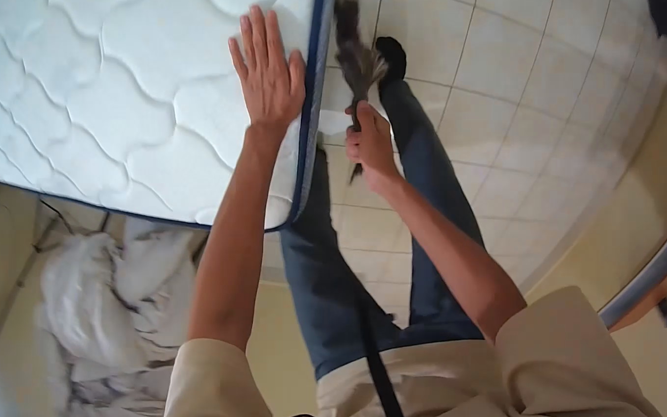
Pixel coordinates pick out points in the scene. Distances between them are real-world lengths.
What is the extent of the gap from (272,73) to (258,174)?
13.9 centimetres

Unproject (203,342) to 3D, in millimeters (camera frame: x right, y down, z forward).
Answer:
(-115, 121, 231)

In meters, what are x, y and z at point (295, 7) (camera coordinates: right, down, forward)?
(-0.053, -0.266, 0.336)

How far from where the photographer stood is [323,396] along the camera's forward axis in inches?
17.93

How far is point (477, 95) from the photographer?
38.29 inches

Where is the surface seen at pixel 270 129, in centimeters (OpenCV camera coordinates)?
(-8.9, -10.8, 40.3)

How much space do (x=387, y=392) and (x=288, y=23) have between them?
1.725 ft

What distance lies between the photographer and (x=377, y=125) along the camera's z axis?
1.421 ft

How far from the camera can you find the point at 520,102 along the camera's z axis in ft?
3.232

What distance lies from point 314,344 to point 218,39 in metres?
0.530

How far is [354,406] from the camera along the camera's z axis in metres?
0.403

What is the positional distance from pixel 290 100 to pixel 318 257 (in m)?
0.351

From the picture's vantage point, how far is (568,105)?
95.3 centimetres

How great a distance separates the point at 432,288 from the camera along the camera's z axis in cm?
45.1

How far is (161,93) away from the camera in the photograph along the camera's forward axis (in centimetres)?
42.8

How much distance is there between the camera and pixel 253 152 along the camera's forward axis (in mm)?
385
